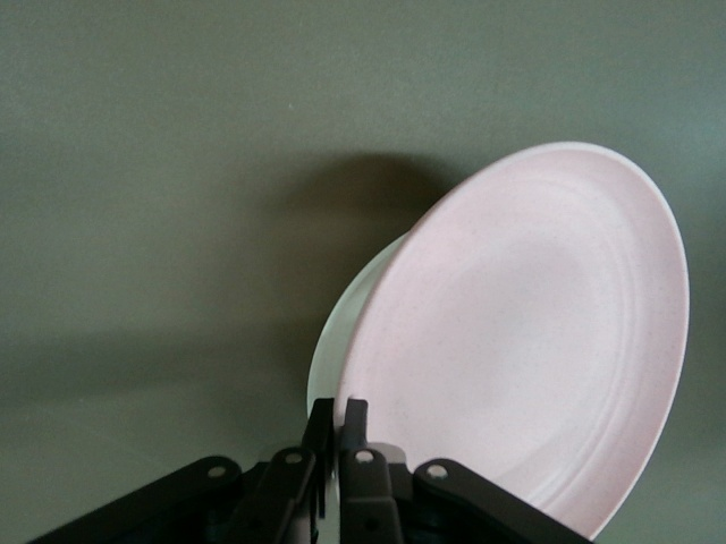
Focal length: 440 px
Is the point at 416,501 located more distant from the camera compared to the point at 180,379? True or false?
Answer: false
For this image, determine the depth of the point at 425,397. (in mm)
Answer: 188 millimetres
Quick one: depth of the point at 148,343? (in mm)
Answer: 216 millimetres
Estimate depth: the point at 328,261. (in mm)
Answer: 234 millimetres
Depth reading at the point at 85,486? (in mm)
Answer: 226 millimetres
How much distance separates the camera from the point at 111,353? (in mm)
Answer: 211 millimetres
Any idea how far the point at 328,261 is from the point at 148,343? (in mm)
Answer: 99 millimetres
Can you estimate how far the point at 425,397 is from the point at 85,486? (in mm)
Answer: 185 millimetres
